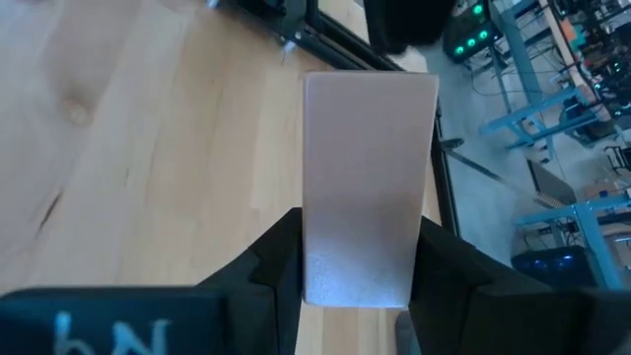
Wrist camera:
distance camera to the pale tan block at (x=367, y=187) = 7 cm
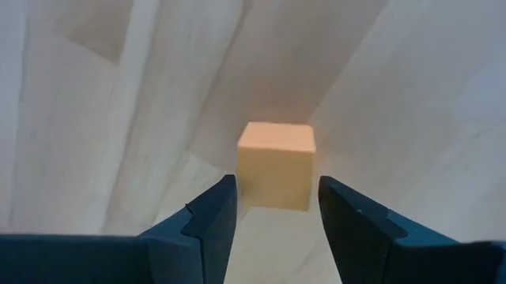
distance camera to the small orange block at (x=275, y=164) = 10 cm
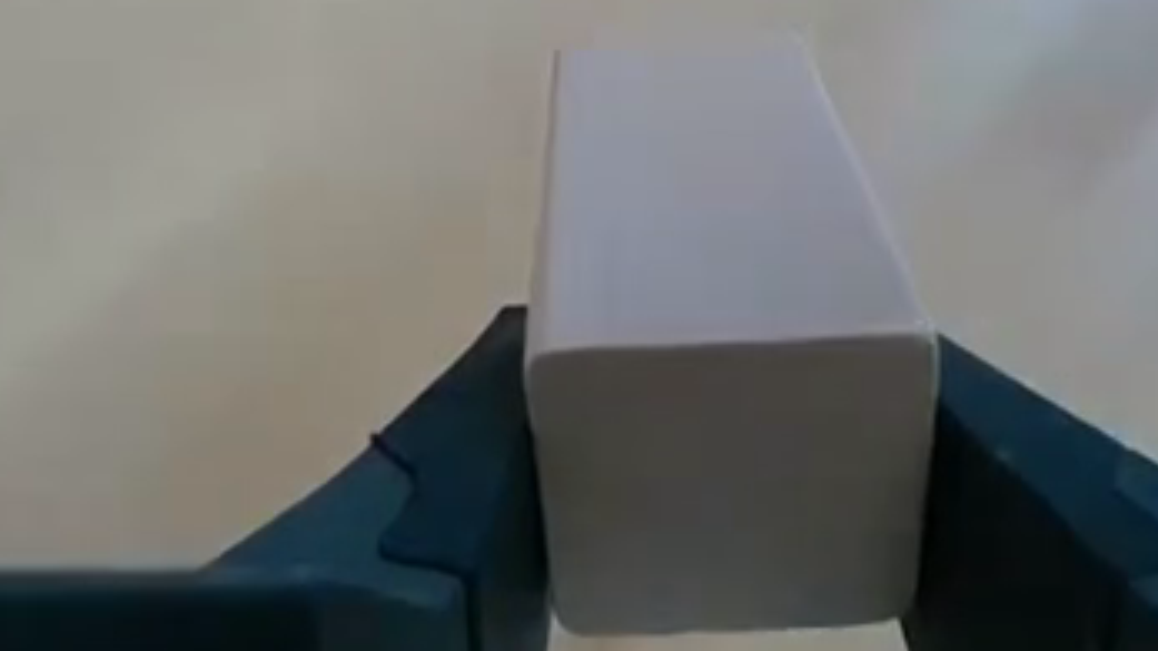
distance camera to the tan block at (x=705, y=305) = 8 cm
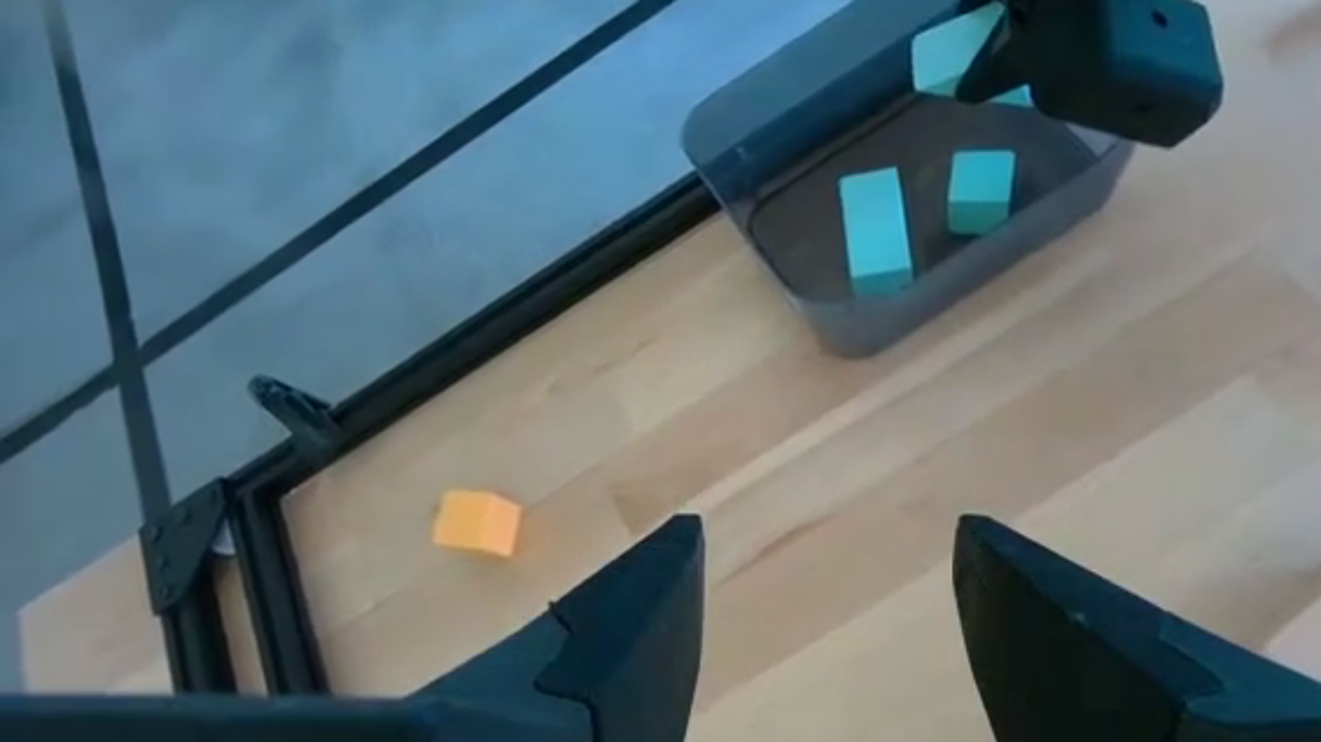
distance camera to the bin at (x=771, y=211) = 44 cm
